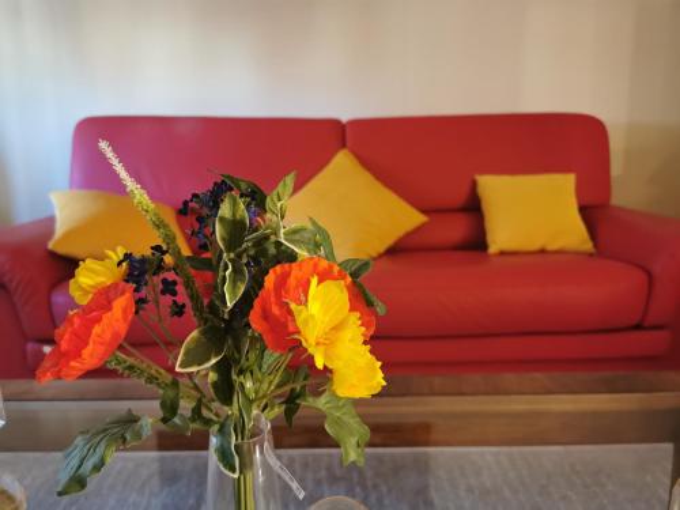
<question>The sofa base, length end to end, in meters?</question>
<answer>1.90 m.</answer>
<question>Give me the longest visible dimension of the red sofa seat cushion seen at 505,294. Give it in meters.</question>
<answer>0.82 m.</answer>
<question>What is the depth value of the yellow throw pillow seen at 104,225, in meters?</question>
<answer>2.81 m.</answer>
